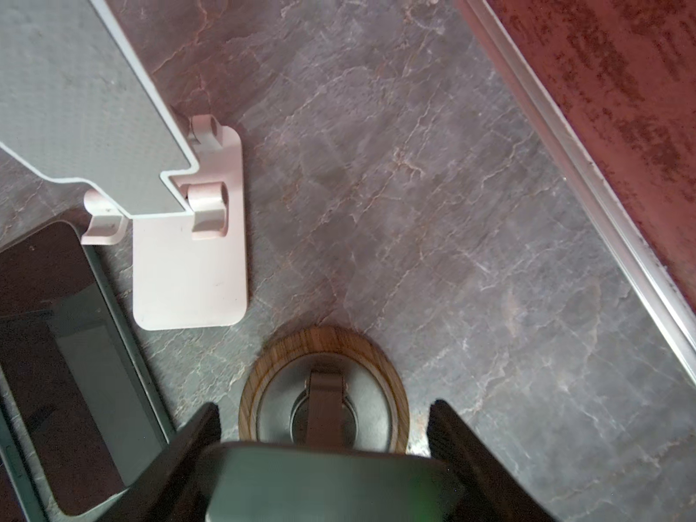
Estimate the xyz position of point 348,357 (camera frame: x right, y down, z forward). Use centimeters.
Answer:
(-0.1, 4.8, 15.9)

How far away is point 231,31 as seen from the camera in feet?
0.591

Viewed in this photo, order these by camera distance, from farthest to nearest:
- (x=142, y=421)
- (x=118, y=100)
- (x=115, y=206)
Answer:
(x=142, y=421) → (x=115, y=206) → (x=118, y=100)

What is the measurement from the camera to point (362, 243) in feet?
0.583

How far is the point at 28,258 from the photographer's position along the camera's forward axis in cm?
15.3

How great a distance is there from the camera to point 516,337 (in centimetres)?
18.1

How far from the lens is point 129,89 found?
79 mm

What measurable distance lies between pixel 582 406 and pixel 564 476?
0.120 ft

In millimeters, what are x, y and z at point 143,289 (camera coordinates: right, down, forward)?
(-118, 15, 158)

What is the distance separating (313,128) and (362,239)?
0.072m

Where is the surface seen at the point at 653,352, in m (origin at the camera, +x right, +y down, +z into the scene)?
(0.171, 0.048, 0.186)

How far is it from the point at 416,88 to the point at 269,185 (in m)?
0.108

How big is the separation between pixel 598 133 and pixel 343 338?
23.2cm

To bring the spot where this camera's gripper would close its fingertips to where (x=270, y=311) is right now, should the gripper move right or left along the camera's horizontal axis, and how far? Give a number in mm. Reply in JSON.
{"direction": "left", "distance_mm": 36}

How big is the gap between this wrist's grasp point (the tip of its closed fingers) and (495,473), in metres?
0.051

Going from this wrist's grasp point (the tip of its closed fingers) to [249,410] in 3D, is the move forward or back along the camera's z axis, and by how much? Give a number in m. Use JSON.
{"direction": "forward", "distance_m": 0.062}

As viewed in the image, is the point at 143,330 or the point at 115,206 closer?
the point at 115,206

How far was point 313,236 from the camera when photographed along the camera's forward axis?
176 mm

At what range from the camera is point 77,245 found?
155 mm

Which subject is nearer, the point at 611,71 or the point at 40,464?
the point at 40,464

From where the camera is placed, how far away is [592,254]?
188mm

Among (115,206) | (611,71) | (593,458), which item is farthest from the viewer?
(611,71)

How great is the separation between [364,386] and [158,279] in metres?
0.129

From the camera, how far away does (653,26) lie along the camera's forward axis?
17.7cm

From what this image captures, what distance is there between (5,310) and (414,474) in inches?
8.98

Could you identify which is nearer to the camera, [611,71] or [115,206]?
[115,206]

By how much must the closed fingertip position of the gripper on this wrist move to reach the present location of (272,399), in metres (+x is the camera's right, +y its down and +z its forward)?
(-0.030, 0.021, 0.060)
